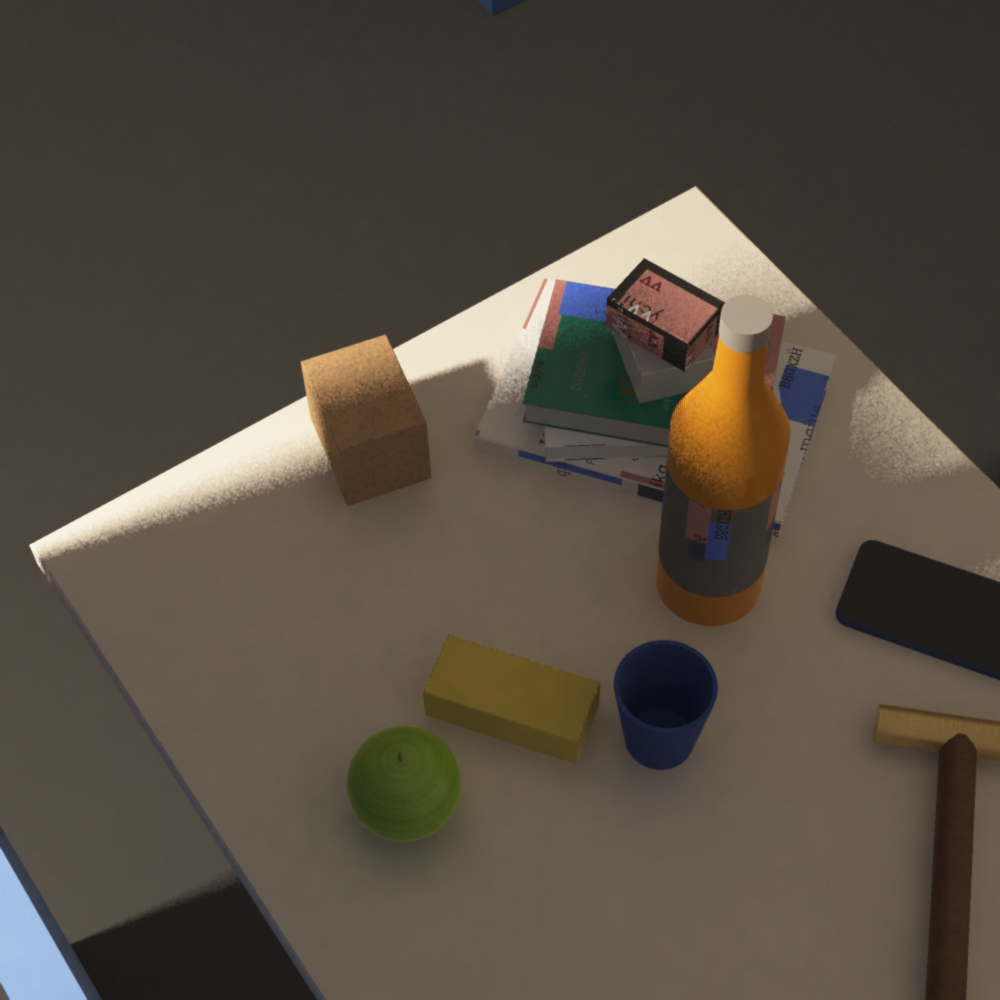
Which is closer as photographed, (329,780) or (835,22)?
(329,780)

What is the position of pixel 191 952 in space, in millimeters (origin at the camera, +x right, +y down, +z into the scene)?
(-310, 455, 1906)

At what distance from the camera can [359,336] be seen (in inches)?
91.90

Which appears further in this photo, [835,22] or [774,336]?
[835,22]

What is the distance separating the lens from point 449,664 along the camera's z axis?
50.53 inches

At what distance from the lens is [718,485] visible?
3.900 ft

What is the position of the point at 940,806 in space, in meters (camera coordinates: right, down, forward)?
(0.287, 0.200, 1.236)

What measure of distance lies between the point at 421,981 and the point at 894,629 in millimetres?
408

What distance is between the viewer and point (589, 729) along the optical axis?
4.232 ft

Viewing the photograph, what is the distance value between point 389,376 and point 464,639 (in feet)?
0.68

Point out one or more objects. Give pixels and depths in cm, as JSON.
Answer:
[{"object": "cup", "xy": [663, 701], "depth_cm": 129.0}]

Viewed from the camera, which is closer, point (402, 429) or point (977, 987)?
point (977, 987)

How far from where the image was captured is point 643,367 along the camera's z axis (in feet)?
4.41

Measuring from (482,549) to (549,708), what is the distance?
0.16 meters

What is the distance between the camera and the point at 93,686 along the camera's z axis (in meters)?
2.07

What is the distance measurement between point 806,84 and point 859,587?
1.38m

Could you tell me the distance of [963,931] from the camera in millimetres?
1186

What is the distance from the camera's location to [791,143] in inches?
98.38
